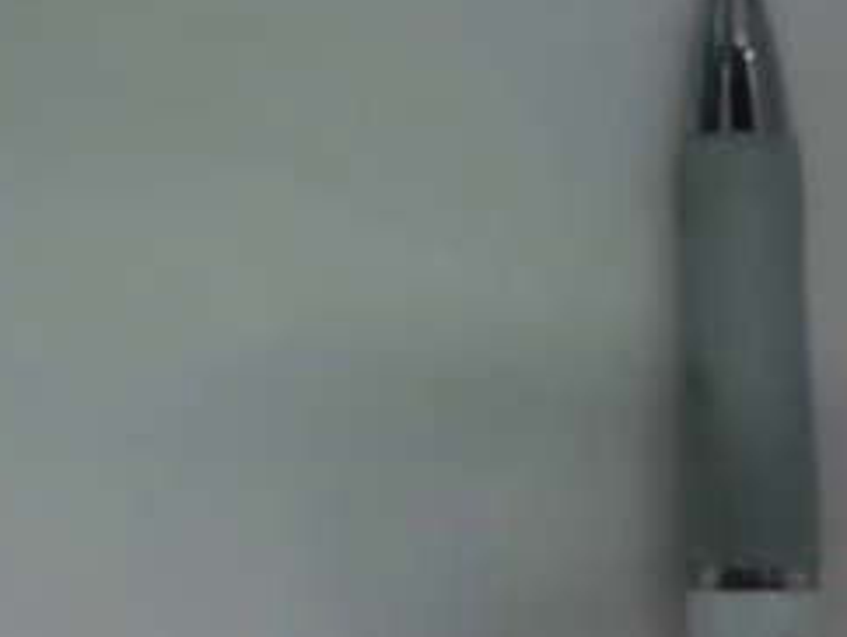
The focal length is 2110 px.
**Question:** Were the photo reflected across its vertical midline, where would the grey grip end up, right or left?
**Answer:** Left

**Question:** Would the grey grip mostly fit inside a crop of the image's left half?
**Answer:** No

